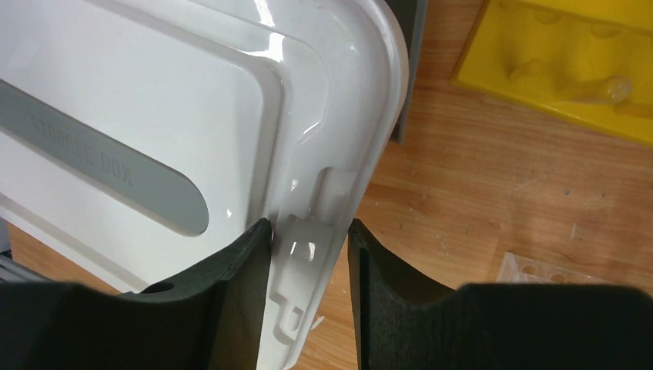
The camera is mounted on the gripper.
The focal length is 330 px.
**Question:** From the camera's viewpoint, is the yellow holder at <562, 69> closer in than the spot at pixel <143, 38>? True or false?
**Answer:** false

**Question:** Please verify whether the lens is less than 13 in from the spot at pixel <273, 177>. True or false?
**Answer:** true

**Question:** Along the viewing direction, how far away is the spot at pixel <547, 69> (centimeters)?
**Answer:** Approximately 20.7 cm.

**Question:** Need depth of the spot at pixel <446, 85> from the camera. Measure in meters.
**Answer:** The depth is 0.246 m.

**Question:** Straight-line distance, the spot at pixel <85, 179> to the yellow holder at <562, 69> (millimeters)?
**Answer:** Approximately 292 mm.

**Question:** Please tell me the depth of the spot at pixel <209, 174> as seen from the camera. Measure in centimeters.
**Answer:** I'd say 15.0 cm.

